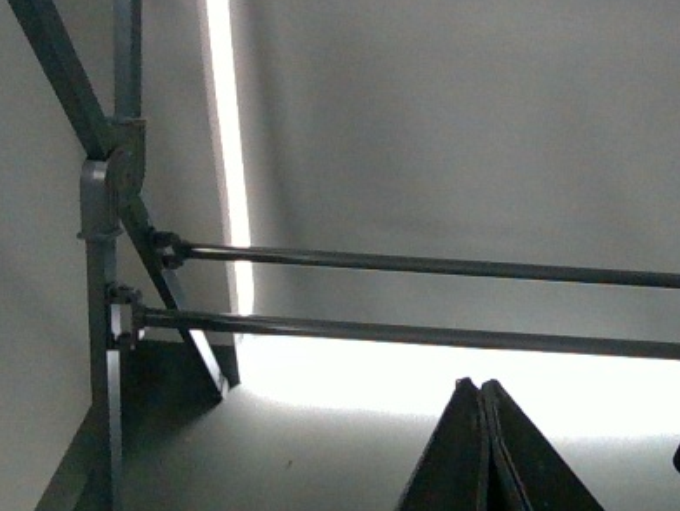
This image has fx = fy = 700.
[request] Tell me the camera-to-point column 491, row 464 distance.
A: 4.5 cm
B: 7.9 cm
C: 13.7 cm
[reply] B: 7.9 cm
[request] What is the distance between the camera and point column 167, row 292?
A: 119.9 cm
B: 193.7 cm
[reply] A: 119.9 cm
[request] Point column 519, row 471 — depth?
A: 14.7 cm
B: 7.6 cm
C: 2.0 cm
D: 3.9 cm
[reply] B: 7.6 cm
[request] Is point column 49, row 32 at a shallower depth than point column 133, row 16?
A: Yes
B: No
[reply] A: Yes
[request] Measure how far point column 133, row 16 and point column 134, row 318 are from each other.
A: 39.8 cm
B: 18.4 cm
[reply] A: 39.8 cm
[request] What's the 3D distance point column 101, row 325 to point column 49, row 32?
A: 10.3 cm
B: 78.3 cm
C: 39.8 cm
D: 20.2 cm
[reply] C: 39.8 cm
